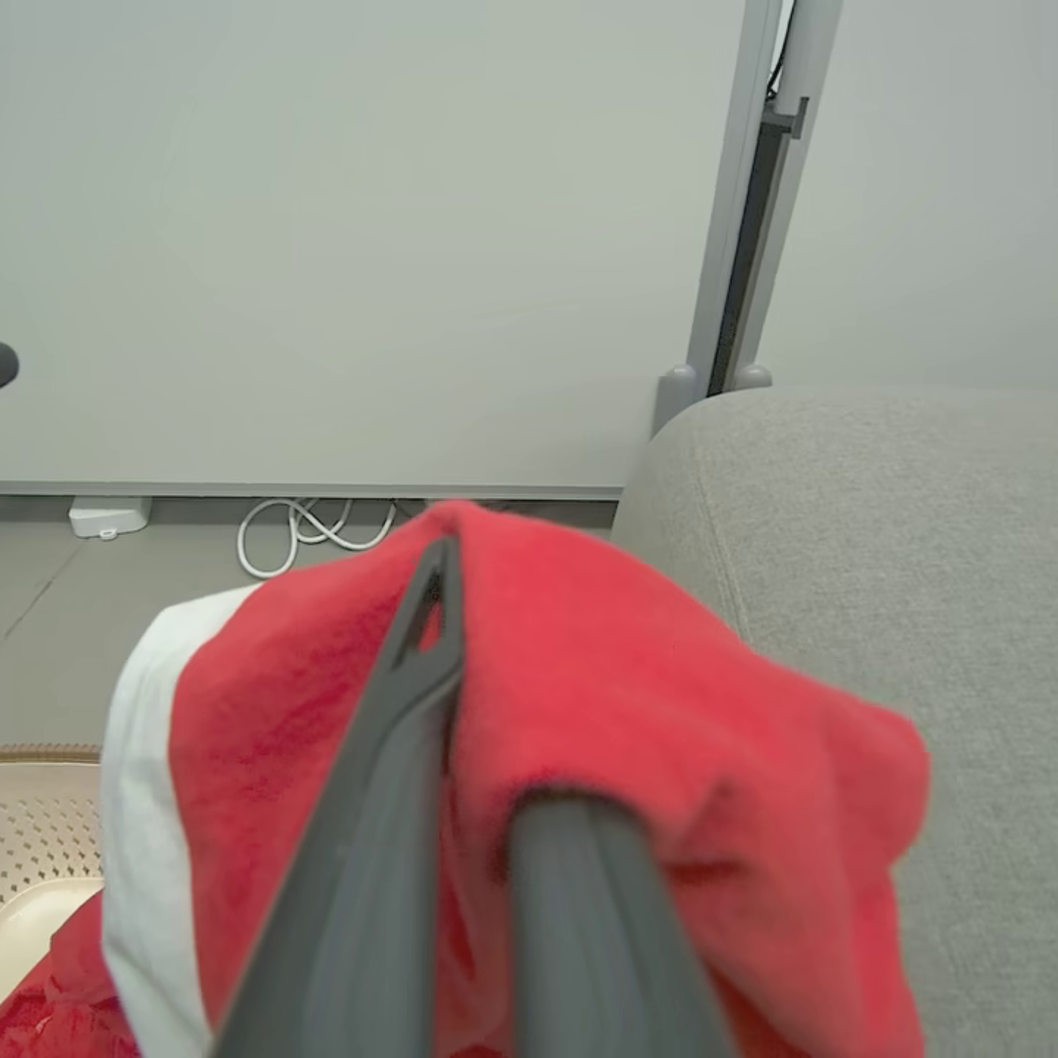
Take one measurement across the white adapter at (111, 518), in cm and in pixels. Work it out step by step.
Actual size ≈ 9.6 cm
Opposite edges: (69, 518), (147, 518)
Size in pixels = 147 - 69 = 78 px
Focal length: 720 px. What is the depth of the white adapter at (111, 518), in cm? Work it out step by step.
Depth = focal length · actual size / size in pixels = 720 · 9.6 / 78 = 88.6 cm
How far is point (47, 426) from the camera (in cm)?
85.0
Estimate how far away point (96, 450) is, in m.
0.869
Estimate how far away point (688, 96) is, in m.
0.618
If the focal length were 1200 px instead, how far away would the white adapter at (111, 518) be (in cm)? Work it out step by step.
Depth = focal length · actual size / size in pixels = 1200 · 9.6 / 78 = 147.7 cm
